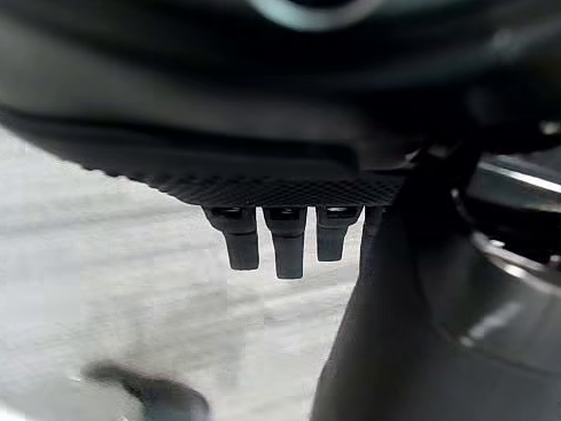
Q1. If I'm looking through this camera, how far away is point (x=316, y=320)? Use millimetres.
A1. 540 millimetres.

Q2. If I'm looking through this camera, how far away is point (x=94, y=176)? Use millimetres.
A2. 554 millimetres.

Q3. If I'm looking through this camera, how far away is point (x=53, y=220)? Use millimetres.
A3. 534 millimetres.

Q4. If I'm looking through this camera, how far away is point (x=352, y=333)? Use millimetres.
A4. 62 millimetres.

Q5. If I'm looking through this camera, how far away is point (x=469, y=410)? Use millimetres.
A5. 45 millimetres.

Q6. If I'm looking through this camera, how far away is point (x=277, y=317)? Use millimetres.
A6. 536 millimetres.

